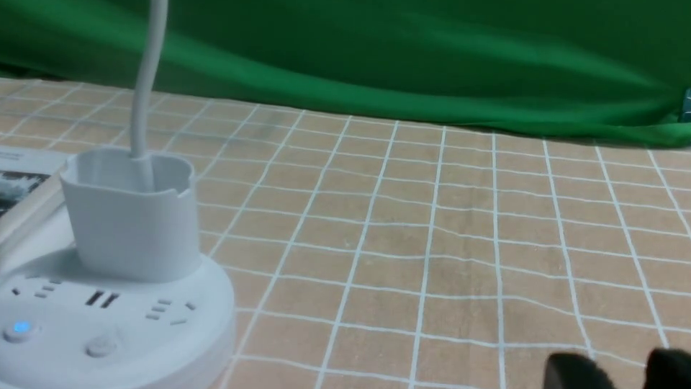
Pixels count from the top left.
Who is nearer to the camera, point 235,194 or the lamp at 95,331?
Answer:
It looks like the lamp at 95,331 is nearer.
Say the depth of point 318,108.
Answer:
Roughly 66.8 cm from the viewpoint.
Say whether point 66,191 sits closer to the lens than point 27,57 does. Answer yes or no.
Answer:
yes
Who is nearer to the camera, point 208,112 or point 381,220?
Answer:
It looks like point 381,220 is nearer.
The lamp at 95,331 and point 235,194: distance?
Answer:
Roughly 20.3 cm.
